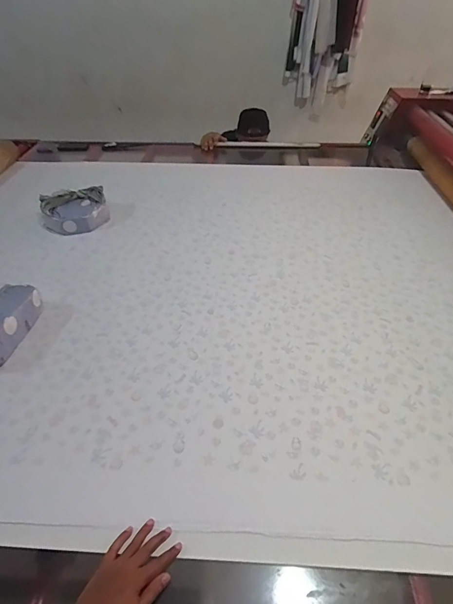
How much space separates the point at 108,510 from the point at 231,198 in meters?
1.286

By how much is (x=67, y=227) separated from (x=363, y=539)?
129.1 centimetres

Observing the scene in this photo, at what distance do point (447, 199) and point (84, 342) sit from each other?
1540 mm

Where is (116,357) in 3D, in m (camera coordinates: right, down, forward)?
(-0.280, 0.141, 0.929)

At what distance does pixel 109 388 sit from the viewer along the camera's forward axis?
33.84 inches

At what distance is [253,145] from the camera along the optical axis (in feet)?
7.376

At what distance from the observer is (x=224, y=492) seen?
68.1 centimetres

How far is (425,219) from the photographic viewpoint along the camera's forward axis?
147.1 cm

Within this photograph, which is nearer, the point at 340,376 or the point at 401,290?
the point at 340,376

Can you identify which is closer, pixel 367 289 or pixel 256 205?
pixel 367 289

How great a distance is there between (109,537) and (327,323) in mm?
709

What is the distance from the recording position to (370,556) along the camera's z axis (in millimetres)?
607

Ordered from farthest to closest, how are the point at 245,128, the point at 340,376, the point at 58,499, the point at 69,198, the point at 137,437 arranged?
1. the point at 245,128
2. the point at 69,198
3. the point at 340,376
4. the point at 137,437
5. the point at 58,499

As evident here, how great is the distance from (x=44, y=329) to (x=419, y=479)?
3.153 feet

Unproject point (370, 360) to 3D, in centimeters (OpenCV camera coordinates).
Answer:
(36.1, 14.6, 91.7)

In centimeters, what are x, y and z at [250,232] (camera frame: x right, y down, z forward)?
(8.9, -26.4, 138.6)

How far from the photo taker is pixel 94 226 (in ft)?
4.617

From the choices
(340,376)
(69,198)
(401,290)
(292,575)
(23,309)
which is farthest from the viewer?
(69,198)

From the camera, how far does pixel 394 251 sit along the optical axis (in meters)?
1.276

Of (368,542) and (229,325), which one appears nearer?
(368,542)

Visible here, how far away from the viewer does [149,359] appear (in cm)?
92.2

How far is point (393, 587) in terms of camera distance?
1.912 ft

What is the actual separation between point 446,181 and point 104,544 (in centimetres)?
180.4
